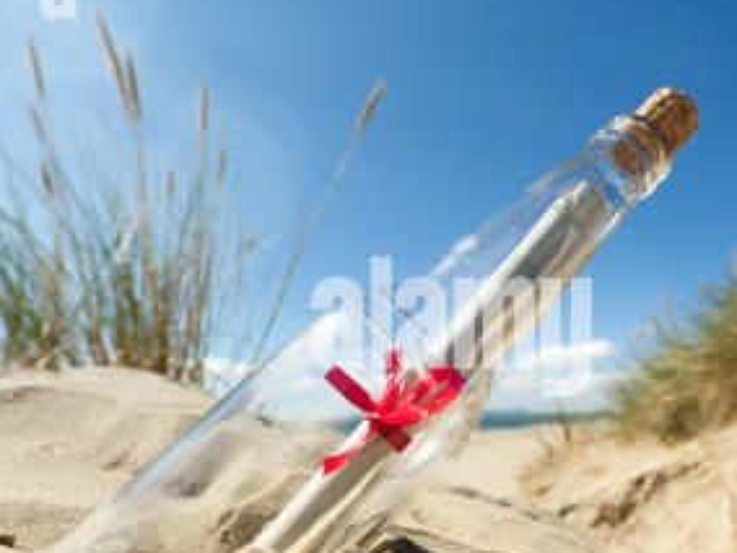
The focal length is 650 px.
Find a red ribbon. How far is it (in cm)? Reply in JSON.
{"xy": [393, 403], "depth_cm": 23.9}
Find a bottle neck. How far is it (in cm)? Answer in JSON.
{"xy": [626, 162], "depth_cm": 27.3}
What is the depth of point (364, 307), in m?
0.269
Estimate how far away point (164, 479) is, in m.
0.270
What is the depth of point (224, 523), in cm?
28.5
